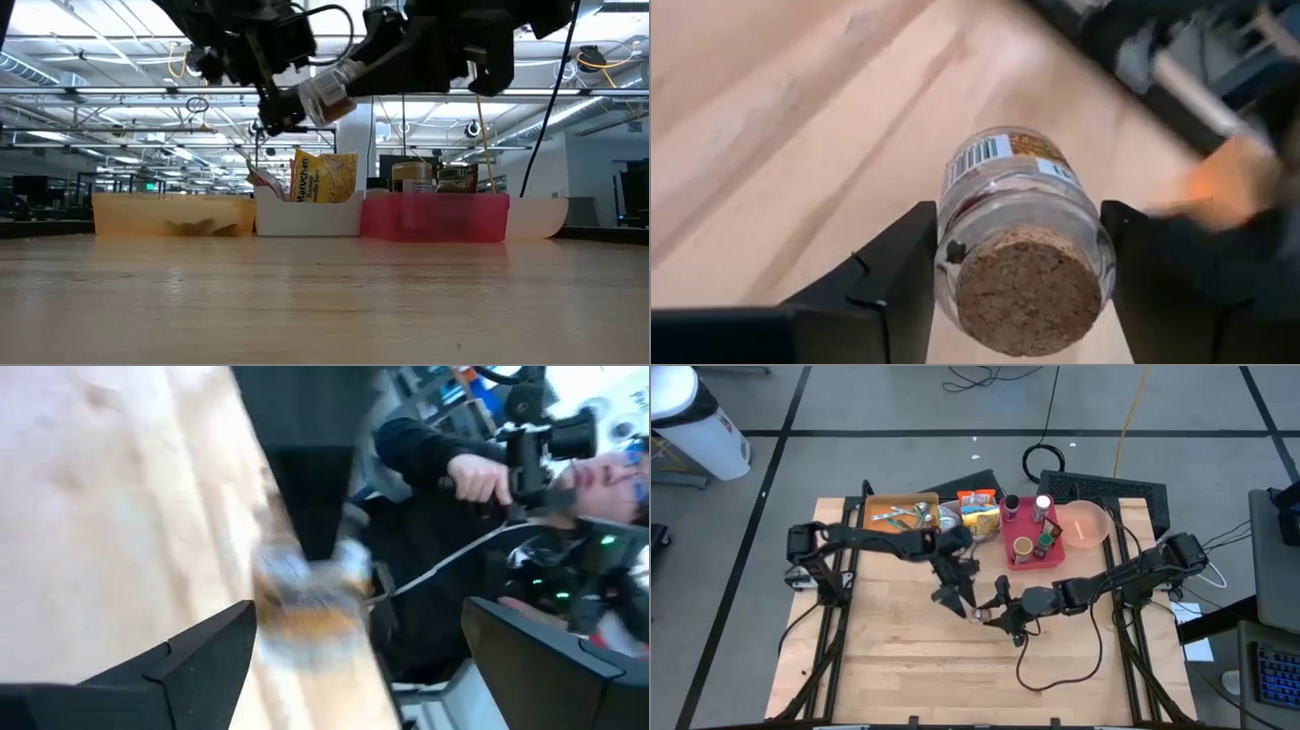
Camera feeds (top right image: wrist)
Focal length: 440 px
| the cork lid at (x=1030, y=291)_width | 27 mm |
